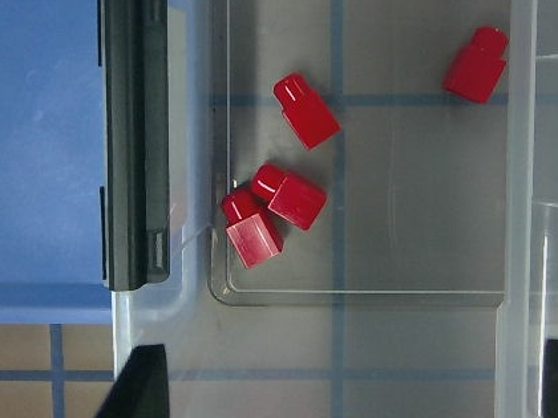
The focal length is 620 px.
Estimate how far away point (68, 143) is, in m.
0.51
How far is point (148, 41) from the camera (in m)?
0.34
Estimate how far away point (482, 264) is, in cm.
51.5
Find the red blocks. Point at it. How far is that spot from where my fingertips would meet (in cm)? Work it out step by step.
Where the fingertips would meet: pixel (351, 354), depth: about 16.0 cm
Red blocks: pixel (306, 109), depth: about 46.6 cm
Forward = object depth - fingertip depth = 46.6 - 16.0 = 30.6 cm
Right of the fingertips: about -1.1 cm
Down from the fingertips: about -7.6 cm
Distance = sqrt(forward^2 + right^2 + down^2) = sqrt(30.6^2 + (-1.1)^2 + (-7.6)^2) = 31.5 cm
